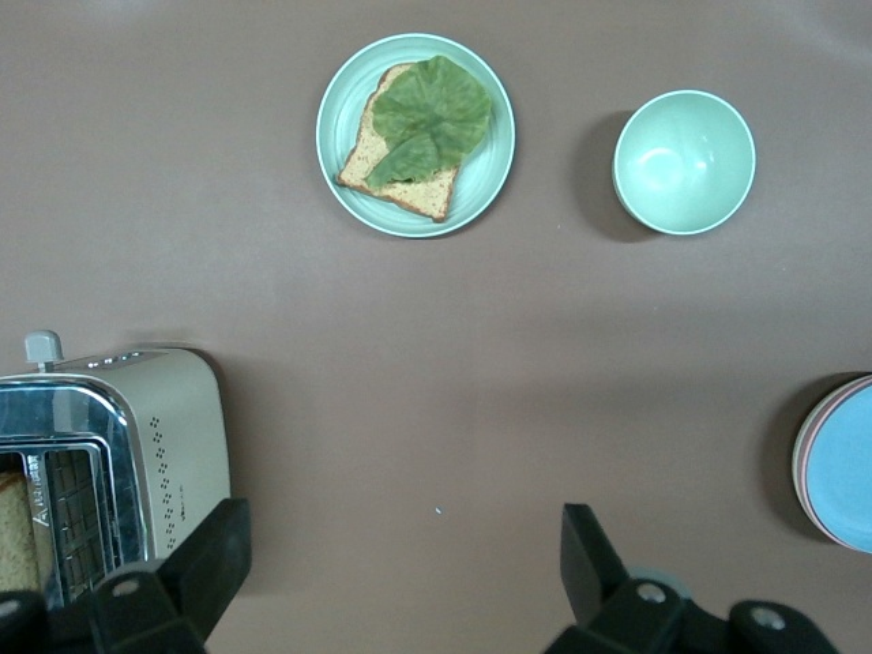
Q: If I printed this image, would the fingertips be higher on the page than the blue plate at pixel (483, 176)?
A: no
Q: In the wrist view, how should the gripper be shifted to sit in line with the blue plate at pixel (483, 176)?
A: 5.3 centimeters right, 18.9 centimeters up
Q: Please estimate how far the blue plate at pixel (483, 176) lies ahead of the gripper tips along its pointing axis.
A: 39.4 centimeters
